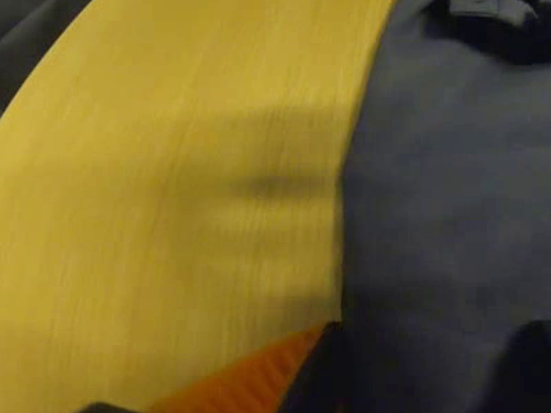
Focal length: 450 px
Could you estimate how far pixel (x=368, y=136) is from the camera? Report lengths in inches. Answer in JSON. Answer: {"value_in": 7.4}
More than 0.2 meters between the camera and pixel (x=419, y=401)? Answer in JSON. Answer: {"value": false}
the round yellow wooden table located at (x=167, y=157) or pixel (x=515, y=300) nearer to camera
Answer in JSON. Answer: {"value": "pixel (x=515, y=300)"}
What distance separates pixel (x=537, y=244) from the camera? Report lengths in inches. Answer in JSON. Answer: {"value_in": 5.5}
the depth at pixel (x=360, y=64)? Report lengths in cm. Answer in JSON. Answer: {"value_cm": 21.7}
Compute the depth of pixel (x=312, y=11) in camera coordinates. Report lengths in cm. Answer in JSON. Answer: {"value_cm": 25.7}
